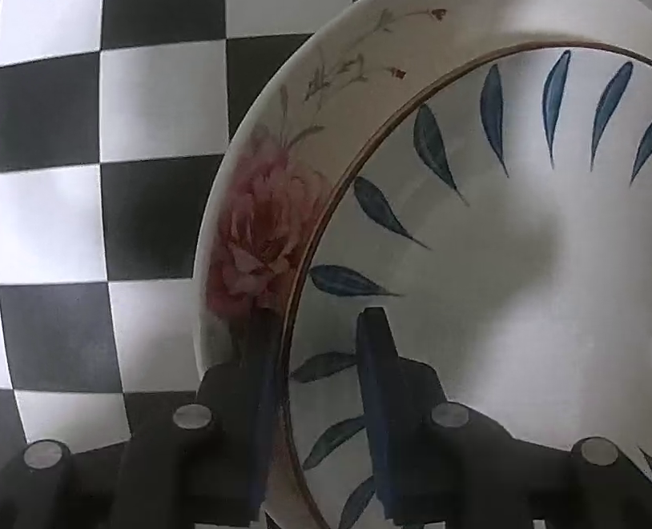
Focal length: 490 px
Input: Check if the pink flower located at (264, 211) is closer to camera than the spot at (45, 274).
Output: Yep
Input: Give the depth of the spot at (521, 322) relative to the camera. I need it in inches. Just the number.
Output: 6
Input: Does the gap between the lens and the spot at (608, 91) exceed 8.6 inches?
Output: Nope
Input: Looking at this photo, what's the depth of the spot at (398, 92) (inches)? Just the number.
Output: 5
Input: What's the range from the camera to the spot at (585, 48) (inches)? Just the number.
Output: 5
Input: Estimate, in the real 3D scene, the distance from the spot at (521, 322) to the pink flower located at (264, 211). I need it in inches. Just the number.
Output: 4
